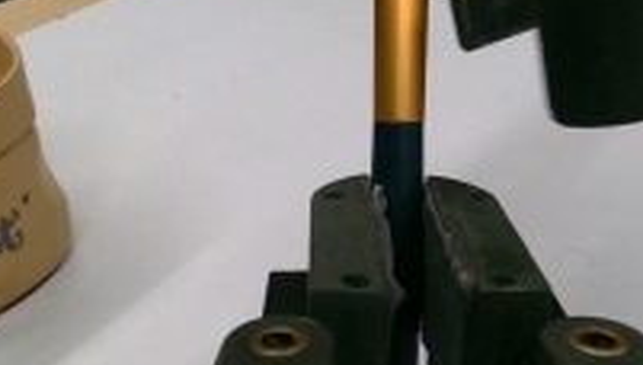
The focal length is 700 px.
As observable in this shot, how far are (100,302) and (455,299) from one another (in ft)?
0.617

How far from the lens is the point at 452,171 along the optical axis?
30.7cm

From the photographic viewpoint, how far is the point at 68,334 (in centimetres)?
22.9

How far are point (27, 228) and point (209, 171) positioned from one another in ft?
0.298

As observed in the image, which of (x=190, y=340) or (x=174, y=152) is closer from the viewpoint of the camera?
(x=190, y=340)

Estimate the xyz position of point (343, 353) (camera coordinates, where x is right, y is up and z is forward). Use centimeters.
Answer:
(0.3, -1.9, 7.7)

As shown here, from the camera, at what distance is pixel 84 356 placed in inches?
8.72

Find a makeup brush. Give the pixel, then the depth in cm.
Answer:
[401,30], 8.9 cm

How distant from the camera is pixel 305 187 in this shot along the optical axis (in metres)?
0.295

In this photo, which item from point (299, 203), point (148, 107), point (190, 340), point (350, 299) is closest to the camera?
point (350, 299)

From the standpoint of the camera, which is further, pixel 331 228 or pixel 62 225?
pixel 62 225

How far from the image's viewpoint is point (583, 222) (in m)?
0.281

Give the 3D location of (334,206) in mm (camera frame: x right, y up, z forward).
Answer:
(2, -3, 93)

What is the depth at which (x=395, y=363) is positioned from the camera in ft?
0.305

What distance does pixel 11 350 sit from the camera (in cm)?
22.3

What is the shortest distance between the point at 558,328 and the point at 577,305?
0.185m

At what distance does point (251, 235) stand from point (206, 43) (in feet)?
0.529

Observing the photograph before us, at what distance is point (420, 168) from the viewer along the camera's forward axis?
9.2 cm
